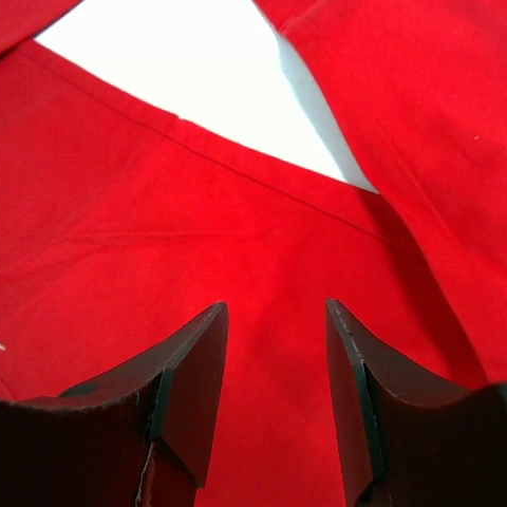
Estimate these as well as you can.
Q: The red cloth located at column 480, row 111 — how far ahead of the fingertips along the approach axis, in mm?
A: ~144 millimetres
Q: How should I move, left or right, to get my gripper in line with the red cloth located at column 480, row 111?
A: right
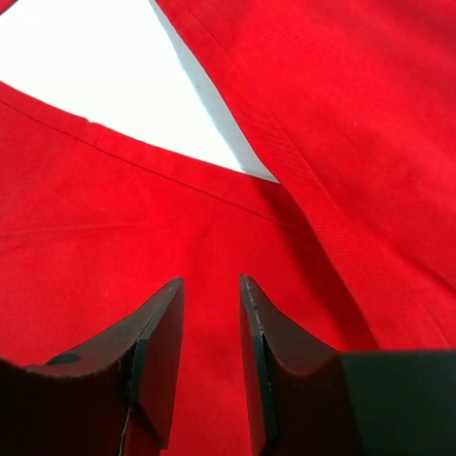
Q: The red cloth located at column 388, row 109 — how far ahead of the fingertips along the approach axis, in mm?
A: ~148 millimetres
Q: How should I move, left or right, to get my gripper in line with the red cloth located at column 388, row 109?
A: right
